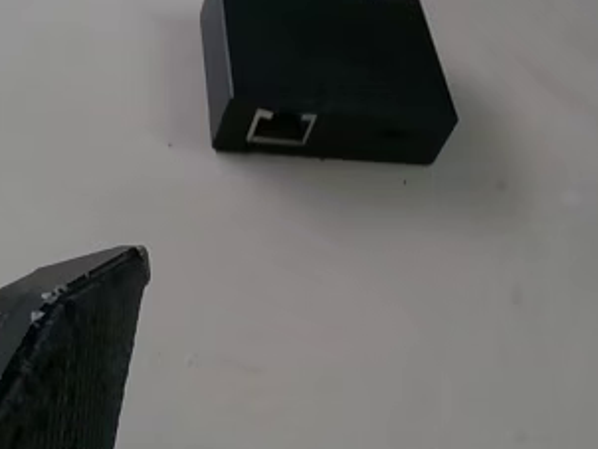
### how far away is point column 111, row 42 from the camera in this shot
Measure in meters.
0.199 m

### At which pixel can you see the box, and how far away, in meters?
column 325, row 68, 0.190 m

